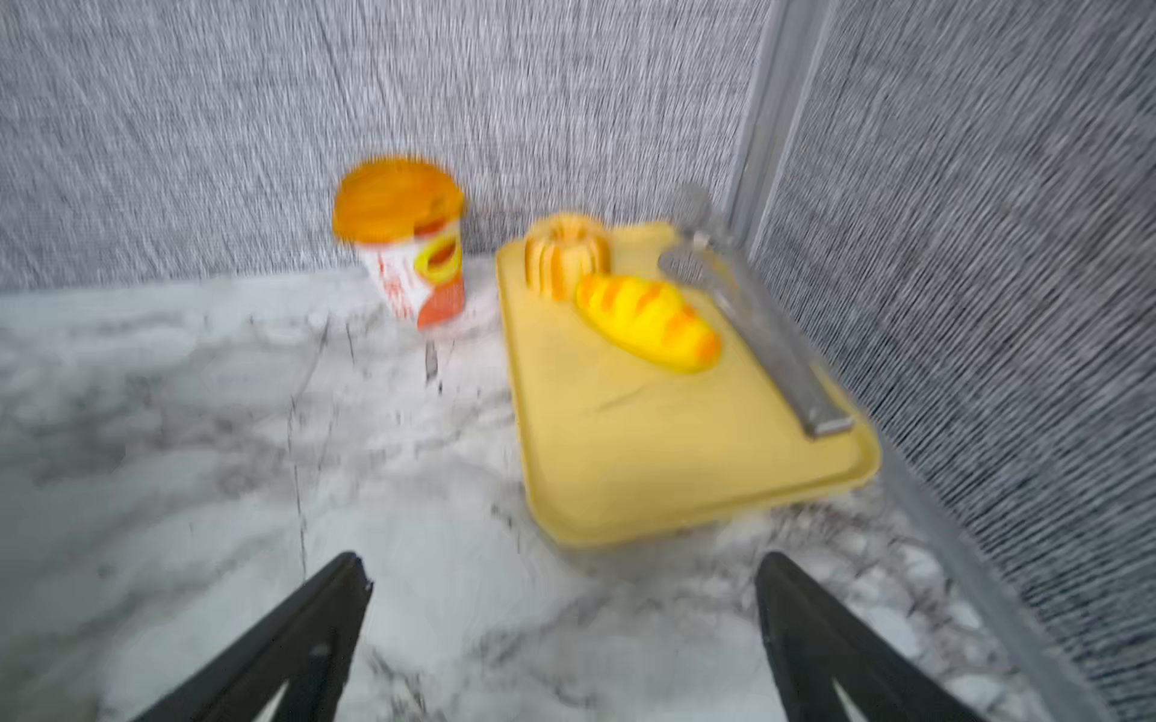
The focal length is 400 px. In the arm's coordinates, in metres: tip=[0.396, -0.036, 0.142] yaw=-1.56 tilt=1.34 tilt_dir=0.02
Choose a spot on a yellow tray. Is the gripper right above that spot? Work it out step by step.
Yellow tray: pixel (656, 464)
Spot straight below the gripper: (574, 715)
Gap right in the image: about 0.053 m
Gap up in the image: about 0.116 m
Image right, in the arm's axes = (cos(yaw), sin(yaw)) = (cos(-1.56), sin(-1.56)) = (0.011, -1.000)
Image up, in the arm's axes = (-sin(yaw), cos(yaw)) = (1.000, 0.011)
Move = gap right * image right + gap up * image up = 0.053 * (0.011, -1.000) + 0.116 * (1.000, 0.011) = (0.117, -0.052) m
Goal = tip + move = (0.396, -0.036) + (0.117, -0.052) = (0.513, -0.088) m
Distance to move = sqrt(0.117^2 + (-0.052)^2) = 0.128 m
Lined up (within 0.02 m)? 0.128 >= 0.02, so no
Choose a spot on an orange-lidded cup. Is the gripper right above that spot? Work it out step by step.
Orange-lidded cup: pixel (406, 242)
Spot straight below the gripper: (574, 715)
Gap right in the image: about -0.117 m
Gap up in the image: about 0.230 m
Image right, in the arm's axes = (cos(yaw), sin(yaw)) = (cos(-1.56), sin(-1.56)) = (0.011, -1.000)
Image up, in the arm's axes = (-sin(yaw), cos(yaw)) = (1.000, 0.011)
Move = gap right * image right + gap up * image up = -0.117 * (0.011, -1.000) + 0.230 * (1.000, 0.011) = (0.229, 0.120) m
Goal = tip + move = (0.396, -0.036) + (0.229, 0.120) = (0.625, 0.084) m
Distance to move = sqrt(0.229^2 + 0.120^2) = 0.259 m
Lined up (within 0.02 m)? 0.259 >= 0.02, so no
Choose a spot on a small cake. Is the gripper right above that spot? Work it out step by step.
Small cake: pixel (567, 254)
Spot straight below the gripper: (574, 715)
Gap right in the image: about -0.002 m
Gap up in the image: about 0.282 m
Image right, in the arm's axes = (cos(yaw), sin(yaw)) = (cos(-1.56), sin(-1.56)) = (0.011, -1.000)
Image up, in the arm's axes = (-sin(yaw), cos(yaw)) = (1.000, 0.011)
Move = gap right * image right + gap up * image up = -0.002 * (0.011, -1.000) + 0.282 * (1.000, 0.011) = (0.282, 0.005) m
Goal = tip + move = (0.396, -0.036) + (0.282, 0.005) = (0.678, -0.031) m
Distance to move = sqrt(0.282^2 + 0.005^2) = 0.282 m
Lined up (within 0.02 m)? 0.282 >= 0.02, so no
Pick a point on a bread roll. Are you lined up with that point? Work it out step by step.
Bread roll: pixel (647, 322)
Spot straight below the gripper: (574, 715)
Gap right in the image: about 0.059 m
Gap up in the image: about 0.213 m
Image right, in the arm's axes = (cos(yaw), sin(yaw)) = (cos(-1.56), sin(-1.56)) = (0.011, -1.000)
Image up, in the arm's axes = (-sin(yaw), cos(yaw)) = (1.000, 0.011)
Move = gap right * image right + gap up * image up = 0.059 * (0.011, -1.000) + 0.213 * (1.000, 0.011) = (0.214, -0.057) m
Goal = tip + move = (0.396, -0.036) + (0.214, -0.057) = (0.610, -0.093) m
Distance to move = sqrt(0.214^2 + (-0.057)^2) = 0.221 m
Lined up (within 0.02 m)? 0.221 >= 0.02, so no
